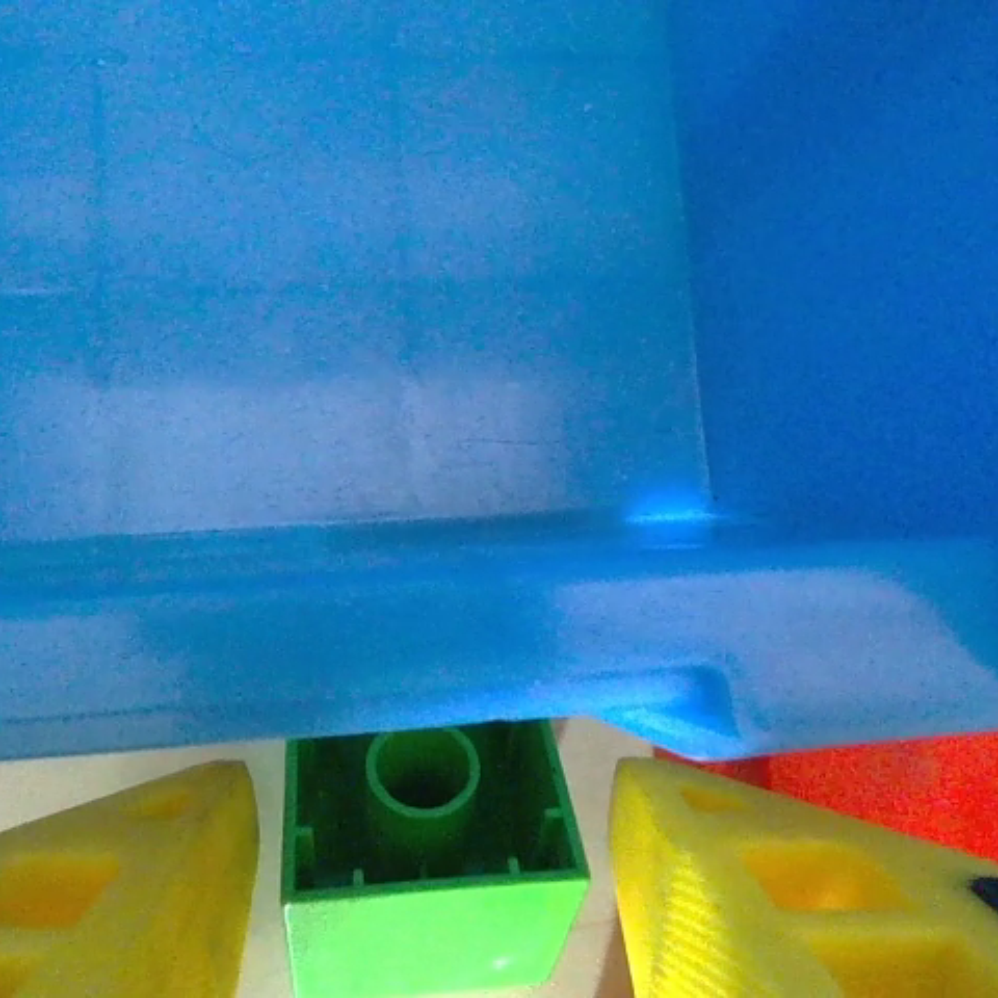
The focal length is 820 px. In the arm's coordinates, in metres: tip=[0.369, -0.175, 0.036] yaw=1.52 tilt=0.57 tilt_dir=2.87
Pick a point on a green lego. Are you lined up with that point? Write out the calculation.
Green lego: at (433, 853)
Spot straight below the gripper: (432, 802)
Error right in the picture ≈ 0.000 m
Error up in the picture ≈ -0.006 m
Picture right, in the arm's axes = (cos(yaw), sin(yaw)) = (cos(1.52), sin(1.52)) = (0.051, 0.999)
Picture up, in the arm's axes = (-sin(yaw), cos(yaw)) = (-0.999, 0.051)
Move = error right · picture right + error up · picture up = 0.000 · (0.051, 0.999) + (-0.006) · (-0.999, 0.051) = (0.006, 0.000) m
Target = tip + move = (0.369, -0.175) + (0.006, 0.000) = (0.375, -0.175) m
Length of the move = √(0.006² + 0.000²) = 0.006 m
Lined up (within 0.02 m)? 0.006 < 0.02, so yes
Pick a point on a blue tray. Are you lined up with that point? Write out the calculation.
Blue tray: at (248, 369)
Spot straight below the gripper: (432, 802)
Error right in the picture ≈ -0.022 m
Error up in the picture ≈ 0.055 m
Picture right, in the arm's axes = (cos(yaw), sin(yaw)) = (cos(1.52), sin(1.52)) = (0.051, 0.999)
Picture up, in the arm's axes = (-sin(yaw), cos(yaw)) = (-0.999, 0.051)
Move = error right · picture right + error up · picture up = -0.022 · (0.051, 0.999) + 0.055 · (-0.999, 0.051) = (-0.056, -0.019) m
Target = tip + move = (0.369, -0.175) + (-0.056, -0.019) = (0.313, -0.194) m
Length of the move = √((-0.056)² + (-0.019)²) = 0.059 m
Lined up (within 0.02 m)? 0.059 ≥ 0.02, so no
